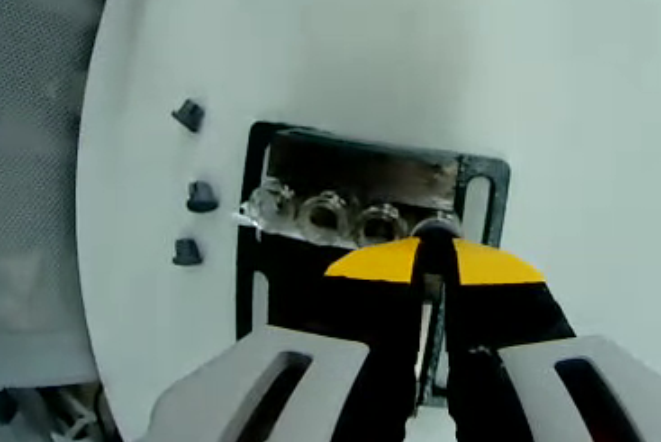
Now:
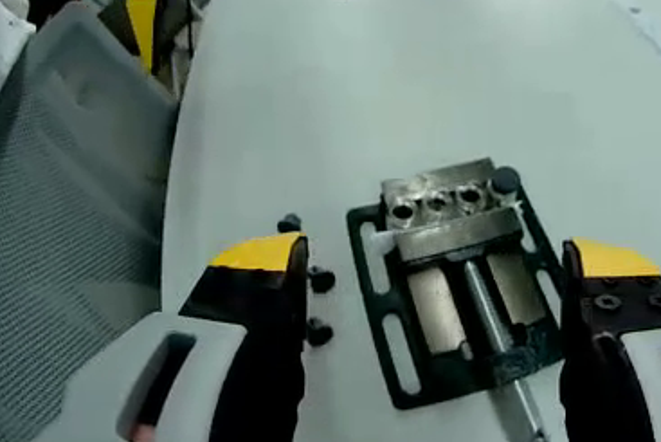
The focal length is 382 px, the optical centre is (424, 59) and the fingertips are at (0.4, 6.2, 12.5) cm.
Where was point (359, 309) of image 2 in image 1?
[231, 246]
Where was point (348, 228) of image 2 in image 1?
[249, 143]
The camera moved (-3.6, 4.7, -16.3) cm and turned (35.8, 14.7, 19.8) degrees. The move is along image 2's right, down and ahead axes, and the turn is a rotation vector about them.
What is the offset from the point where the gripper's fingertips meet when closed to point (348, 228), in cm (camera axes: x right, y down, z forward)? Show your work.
Same point in image 1: (249, 143)
Lens distortion: large, but it mostly cancels out here
Without the rotation = (249, 143) rotated by (-35.8, -14.7, -19.8) degrees = (81, 716)
Parallax in y = 716 - 228 = 488 px
Pixels from centre = 716 - 59 = 657 px
Depth = (focal length * move down - pixels from centre * move ahead) / parallax = (382 * 4.7 - 657 * (-16.3)) / 488 = (1795.4 - (-10709.1)) / 488 = 12504.5 / 488 = 25.6 cm
Right of the camera ≈ -5.6 cm
Down from the camera ≈ 12.3 cm
From the fingertips = (right, down, depth) - fingertips = (-5.6, 12.3, 25.6) - (0.4, 6.2, 12.5) = (-6.0, 6.1, 13.1) cm
Between the fingers? no
